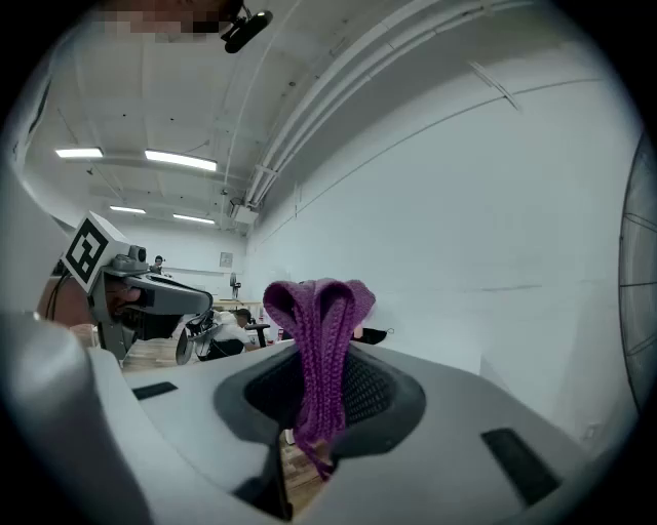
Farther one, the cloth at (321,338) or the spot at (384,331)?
spot at (384,331)
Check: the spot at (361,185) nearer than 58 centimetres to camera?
no
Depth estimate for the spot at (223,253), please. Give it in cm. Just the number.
441.6
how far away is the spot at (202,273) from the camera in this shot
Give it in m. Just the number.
3.975
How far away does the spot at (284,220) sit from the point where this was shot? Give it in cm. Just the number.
244.3
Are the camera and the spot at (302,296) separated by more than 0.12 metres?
no
